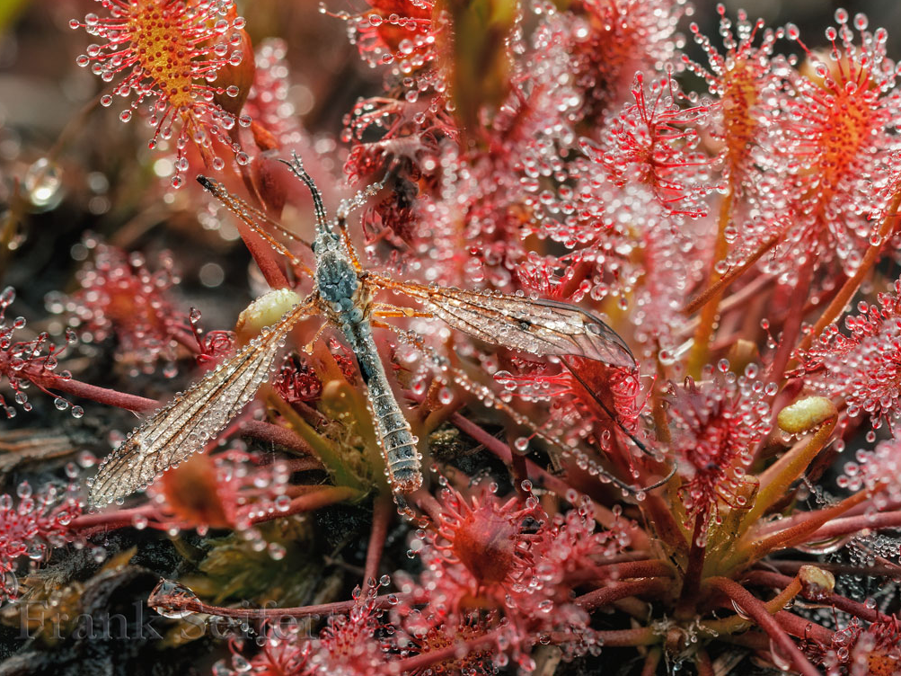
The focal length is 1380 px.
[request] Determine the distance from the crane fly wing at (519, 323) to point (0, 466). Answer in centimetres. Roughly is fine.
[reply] 3
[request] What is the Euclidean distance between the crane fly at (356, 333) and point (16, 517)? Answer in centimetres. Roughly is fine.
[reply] 2
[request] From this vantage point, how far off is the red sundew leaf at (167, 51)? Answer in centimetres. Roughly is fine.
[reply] 6
